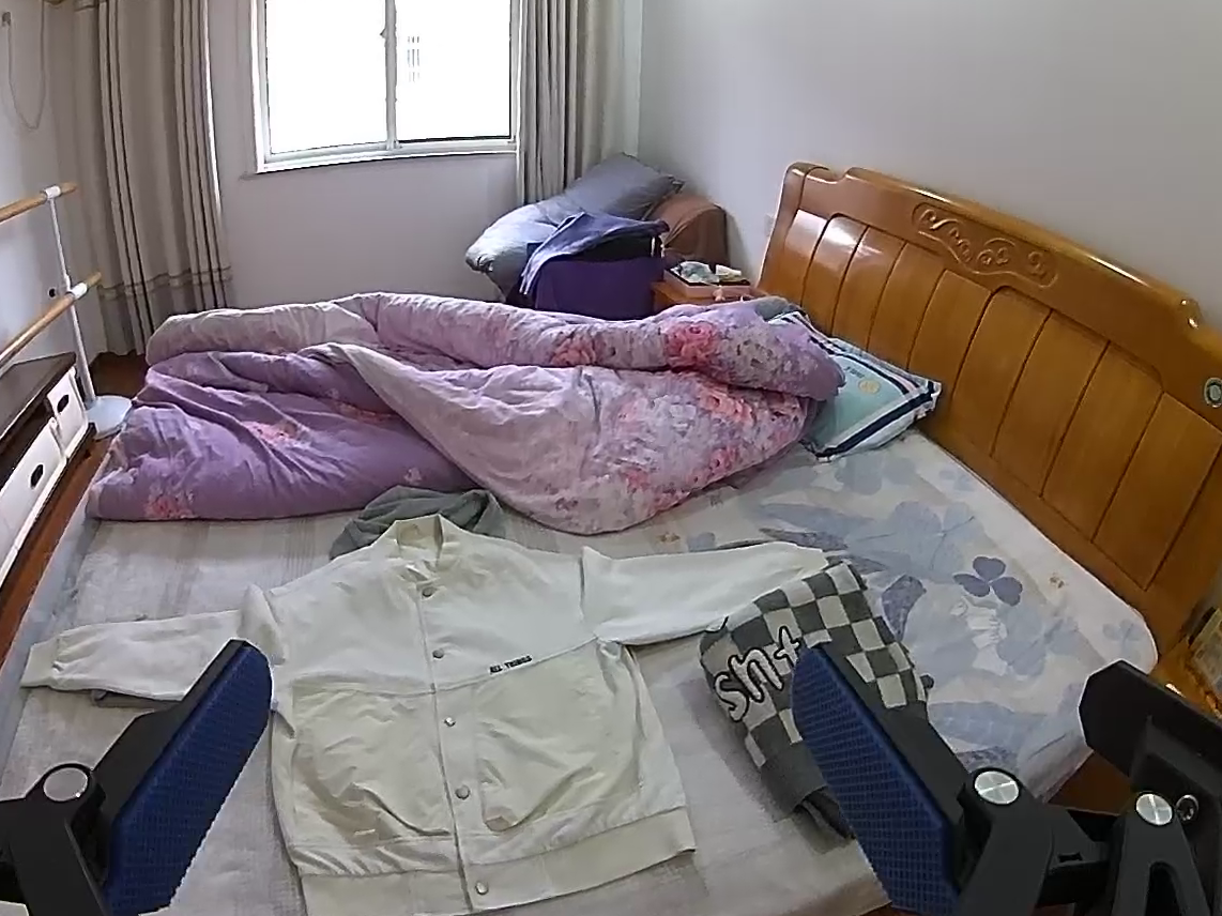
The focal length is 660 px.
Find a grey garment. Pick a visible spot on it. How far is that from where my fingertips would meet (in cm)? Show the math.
Where the fingertips would meet: at (528, 630), depth ~ 13.1 cm
Grey garment: at (474, 509), depth ~ 116.5 cm
Ahead = object depth - fingertip depth = 116.5 - 13.1 = 103.4 cm
Right of the fingertips ~ -9.8 cm
Down from the fingertips ~ 5.5 cm
Total distance = sqrt(ahead**2 + right**2 + down**2) = sqrt(103.4**2 + (-9.8)**2 + 5.5**2) = 104.0 cm
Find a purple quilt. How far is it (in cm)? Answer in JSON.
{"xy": [593, 427], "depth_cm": 125.0}
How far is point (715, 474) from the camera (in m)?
1.223
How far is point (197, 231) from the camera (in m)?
2.914
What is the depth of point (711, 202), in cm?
263.6
